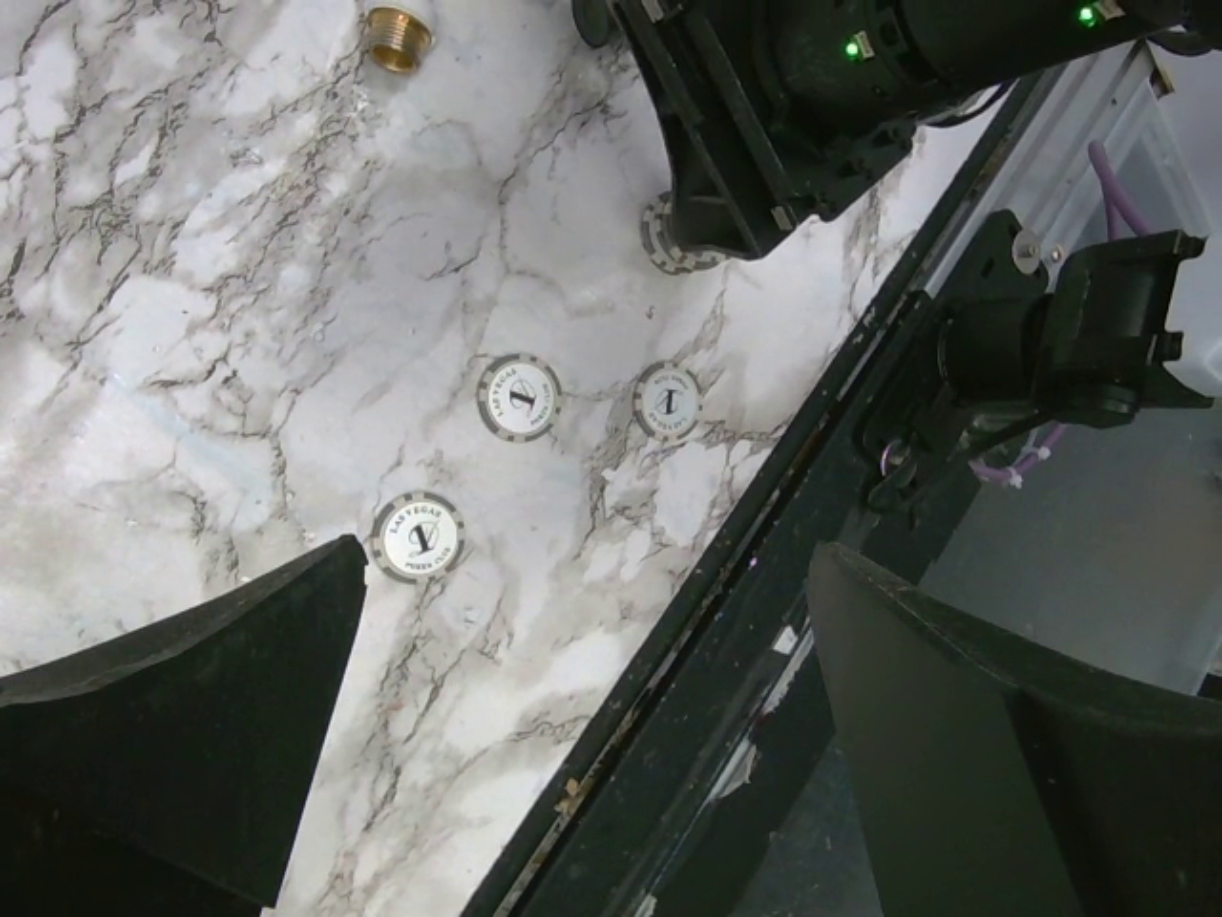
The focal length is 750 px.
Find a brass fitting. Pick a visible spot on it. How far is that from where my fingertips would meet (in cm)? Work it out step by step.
Where the fingertips would meet: pixel (584, 562), depth ~ 14.9 cm
Brass fitting: pixel (401, 39), depth ~ 28.4 cm
Ahead = object depth - fingertip depth = 28.4 - 14.9 = 13.5 cm
Right of the fingertips ~ -7.6 cm
Down from the fingertips ~ -18.3 cm
Total distance = sqrt(ahead**2 + right**2 + down**2) = sqrt(13.5**2 + (-7.6)**2 + (-18.3)**2) = 24.0 cm
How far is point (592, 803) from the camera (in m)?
0.382
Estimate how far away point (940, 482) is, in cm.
48.2
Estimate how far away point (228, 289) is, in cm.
28.3
